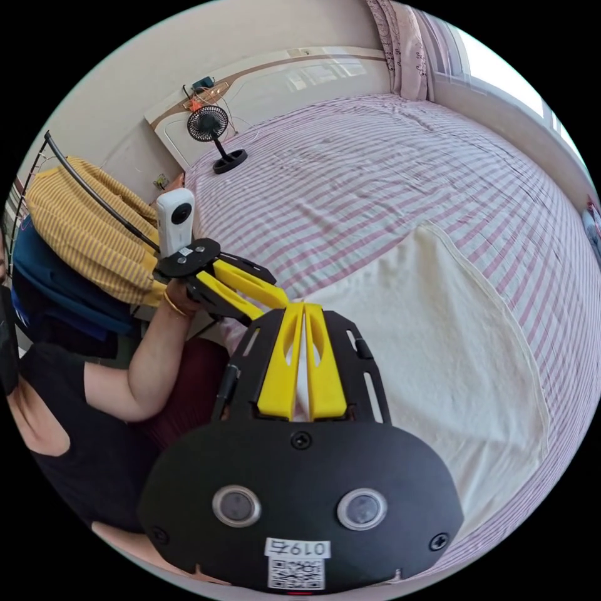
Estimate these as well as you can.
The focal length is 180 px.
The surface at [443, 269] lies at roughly 236 millimetres from the camera.
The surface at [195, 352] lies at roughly 384 millimetres from the camera.
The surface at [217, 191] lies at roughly 586 millimetres from the camera.
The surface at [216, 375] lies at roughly 349 millimetres from the camera.
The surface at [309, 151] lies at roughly 535 millimetres from the camera.
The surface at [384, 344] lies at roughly 234 millimetres from the camera.
